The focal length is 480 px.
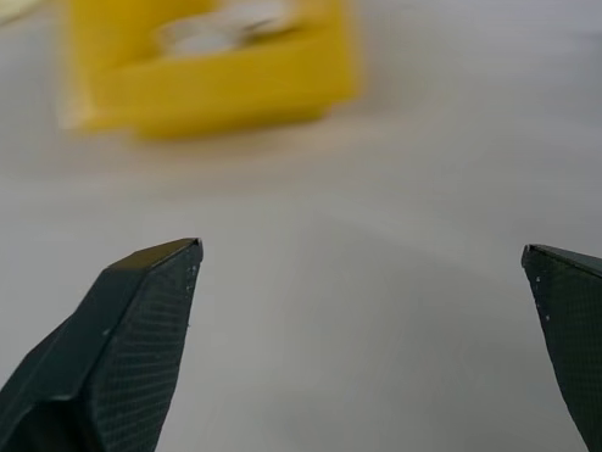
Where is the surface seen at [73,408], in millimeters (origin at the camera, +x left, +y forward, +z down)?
(27, 58, 22)

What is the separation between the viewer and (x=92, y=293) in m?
0.072

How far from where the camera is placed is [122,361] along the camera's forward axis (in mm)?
66

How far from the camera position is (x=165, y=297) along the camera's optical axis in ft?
0.266

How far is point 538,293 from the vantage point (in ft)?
0.304

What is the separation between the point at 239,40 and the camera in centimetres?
27.3

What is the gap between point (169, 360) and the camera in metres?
0.082

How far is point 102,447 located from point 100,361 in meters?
0.011

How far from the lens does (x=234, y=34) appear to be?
0.895ft

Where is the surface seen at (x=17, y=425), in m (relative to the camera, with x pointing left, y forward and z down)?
(0.032, 0.055, 0.022)

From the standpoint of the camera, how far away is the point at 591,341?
7.4 centimetres

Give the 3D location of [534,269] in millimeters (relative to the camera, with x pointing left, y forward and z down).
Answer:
(-47, 95, 9)

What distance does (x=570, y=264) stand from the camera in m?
0.082
